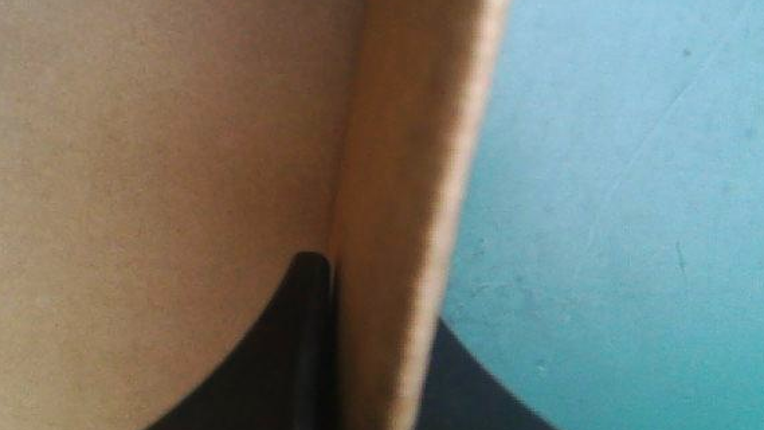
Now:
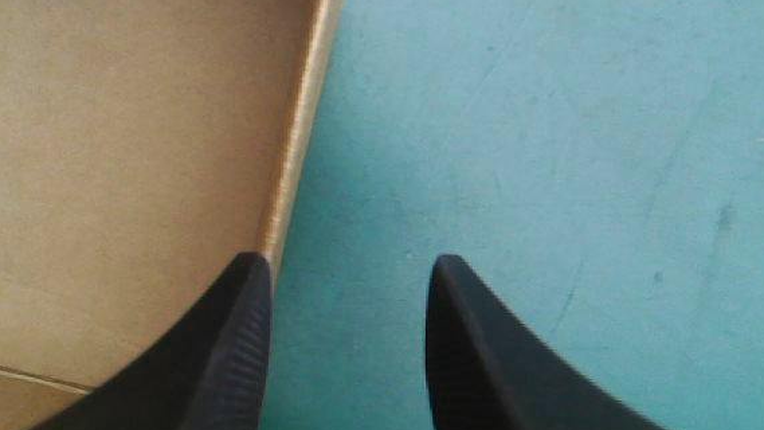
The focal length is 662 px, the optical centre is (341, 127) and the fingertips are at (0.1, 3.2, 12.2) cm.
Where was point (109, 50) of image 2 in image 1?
[40, 40]
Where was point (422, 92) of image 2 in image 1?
[572, 124]
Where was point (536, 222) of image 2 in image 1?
[735, 316]
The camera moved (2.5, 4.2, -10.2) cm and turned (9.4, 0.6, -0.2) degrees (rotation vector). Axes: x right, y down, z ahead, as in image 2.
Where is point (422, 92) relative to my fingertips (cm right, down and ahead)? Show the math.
Same point in image 1: (572, 124)
Lens distortion: small
With the camera's turn undone = (572, 124) rotated by (-9.4, -0.6, 0.2) degrees = (567, 234)
Disparity in x = 567 - 422 = 145 px
Pixels from centre = 567 - 341 = 226 px
Depth = (focal length * move right - pixels from centre * move ahead) / disparity = (662 * 2.5 - 226 * (-10.2)) / 145 = (1655 - (-2305.2)) / 145 = 3960.2 / 145 = 27.3 cm
Right of the camera = (x - centre x) * depth / focal length = (422 - 341) * 27.3 / 662 = 3.3 cm
Down from the camera = (y - centre y) * depth / focal length = (92 - 127) * 27.3 / 662 = -1.4 cm
From the fingertips = (right, down, depth) - fingertips = (3.3, -1.4, 27.3) - (0.1, 3.2, 12.2) = (3.2, -4.6, 15.1) cm
Is that point where the fingertips would close? no
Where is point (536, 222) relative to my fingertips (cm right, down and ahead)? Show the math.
Same point in image 1: (735, 316)
Lens distortion: small
With the camera's turn undone = (735, 316) rotated by (-9.4, -0.6, 0.2) degrees = (749, 440)
Disparity in y = 440 - 222 = 218 px
Pixels from centre = 440 - 127 = 313 px
Depth = (focal length * move down - pixels from centre * move ahead) / disparity = (662 * 4.2 - 313 * (-10.2)) / 218 = (2780.4 - (-3192.6)) / 218 = 5973 / 218 = 27.4 cm
Right of the camera = (x - centre x) * depth / focal length = (536 - 341) * 27.4 / 662 = 8.1 cm
Down from the camera = (y - centre y) * depth / focal length = (222 - 127) * 27.4 / 662 = 3.9 cm
From the fingertips = (right, down, depth) - fingertips = (8.1, 3.9, 27.4) - (0.1, 3.2, 12.2) = (8.0, 0.7, 15.2) cm
Is that point where the fingertips would close? no
